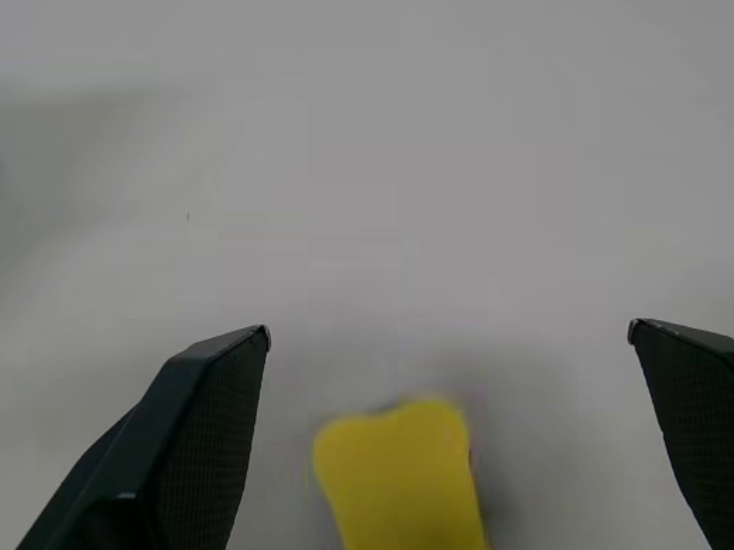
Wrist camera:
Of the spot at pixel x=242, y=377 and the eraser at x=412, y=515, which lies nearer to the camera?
That would be the spot at pixel x=242, y=377.
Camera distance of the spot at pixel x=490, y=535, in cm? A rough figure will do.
The spot at pixel x=490, y=535 sits about 13 cm away.
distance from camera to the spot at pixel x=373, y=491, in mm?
The camera is 125 mm from the spot at pixel x=373, y=491.
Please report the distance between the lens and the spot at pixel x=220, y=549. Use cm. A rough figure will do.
The camera is 8 cm from the spot at pixel x=220, y=549.
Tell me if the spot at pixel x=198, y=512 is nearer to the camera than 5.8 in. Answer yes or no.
Yes.
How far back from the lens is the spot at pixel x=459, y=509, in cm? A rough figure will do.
It's about 12 cm away.
